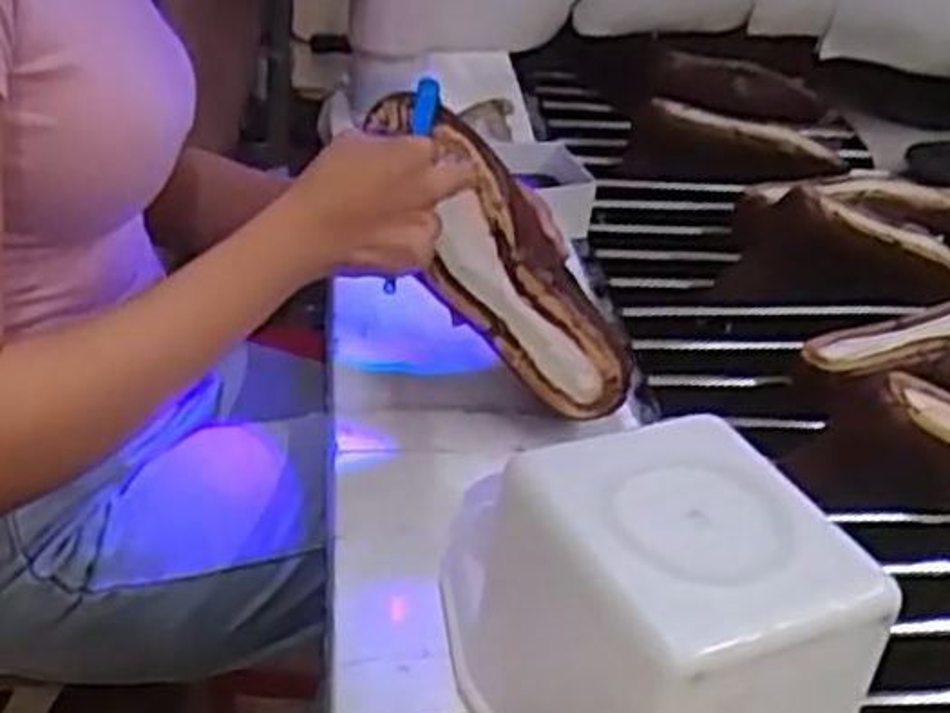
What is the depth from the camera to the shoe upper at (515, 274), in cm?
81.2
